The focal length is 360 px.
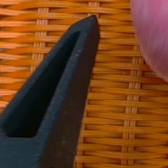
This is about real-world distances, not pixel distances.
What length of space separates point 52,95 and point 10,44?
96 mm

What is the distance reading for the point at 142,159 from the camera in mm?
174

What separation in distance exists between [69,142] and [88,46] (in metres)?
0.032

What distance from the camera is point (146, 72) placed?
0.174m

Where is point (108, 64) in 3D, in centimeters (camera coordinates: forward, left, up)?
(17.8, -1.2, 1.0)

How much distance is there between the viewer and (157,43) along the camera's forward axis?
0.387 ft

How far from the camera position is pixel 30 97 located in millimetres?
93

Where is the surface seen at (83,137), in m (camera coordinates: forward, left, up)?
(0.180, -0.001, -0.025)

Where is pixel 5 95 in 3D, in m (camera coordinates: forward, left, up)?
(0.189, 0.036, -0.005)

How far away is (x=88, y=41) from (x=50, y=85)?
0.066ft

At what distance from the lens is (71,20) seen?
18.1 centimetres

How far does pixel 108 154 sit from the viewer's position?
0.582 feet

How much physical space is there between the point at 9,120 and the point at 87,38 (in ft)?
0.117

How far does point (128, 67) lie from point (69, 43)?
0.069m

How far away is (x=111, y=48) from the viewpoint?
0.580 feet

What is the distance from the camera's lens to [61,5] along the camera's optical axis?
182 millimetres

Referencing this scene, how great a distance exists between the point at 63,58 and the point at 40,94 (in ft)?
0.050

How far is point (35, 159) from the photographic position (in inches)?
2.96
